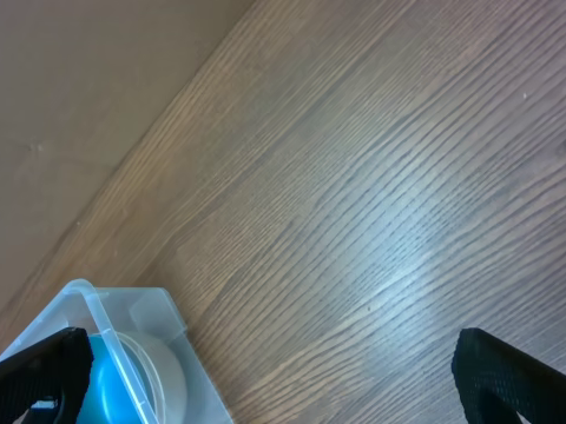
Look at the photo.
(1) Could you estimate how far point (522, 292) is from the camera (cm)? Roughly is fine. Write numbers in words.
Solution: Thirty-five centimetres
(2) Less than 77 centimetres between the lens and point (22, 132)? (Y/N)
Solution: Y
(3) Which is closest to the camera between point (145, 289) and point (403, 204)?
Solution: Point (403, 204)
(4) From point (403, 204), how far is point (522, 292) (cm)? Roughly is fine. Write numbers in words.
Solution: Thirteen centimetres
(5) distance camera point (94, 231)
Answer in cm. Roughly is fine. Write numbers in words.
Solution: Fifty-nine centimetres
